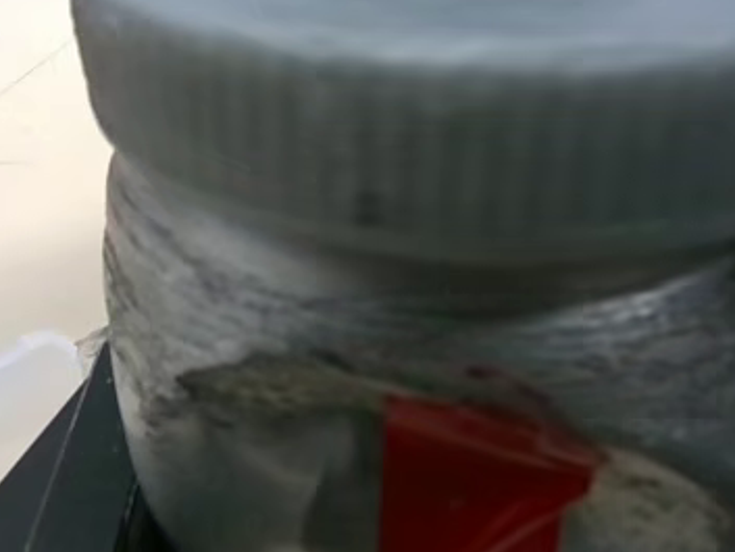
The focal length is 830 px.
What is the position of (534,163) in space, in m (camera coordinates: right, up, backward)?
(0.009, 0.006, -0.045)

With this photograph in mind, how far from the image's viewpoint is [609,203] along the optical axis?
0.155 ft

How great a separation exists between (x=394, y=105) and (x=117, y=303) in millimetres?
27

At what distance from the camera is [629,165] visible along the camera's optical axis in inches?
1.81

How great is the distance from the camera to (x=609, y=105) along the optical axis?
44 millimetres

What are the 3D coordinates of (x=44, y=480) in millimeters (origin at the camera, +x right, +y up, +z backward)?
(-26, -17, -64)

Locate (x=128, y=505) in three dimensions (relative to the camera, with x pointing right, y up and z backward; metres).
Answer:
(-0.018, -0.017, -0.061)

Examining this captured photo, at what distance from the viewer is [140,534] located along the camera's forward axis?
0.062m

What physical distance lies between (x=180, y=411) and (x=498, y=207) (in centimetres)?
2.6

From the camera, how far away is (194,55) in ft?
0.153

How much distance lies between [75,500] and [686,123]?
0.050m

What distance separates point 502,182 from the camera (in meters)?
0.046

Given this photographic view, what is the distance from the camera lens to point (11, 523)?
0.061m

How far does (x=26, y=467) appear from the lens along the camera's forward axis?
2.60 inches

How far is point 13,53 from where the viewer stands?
1.703ft
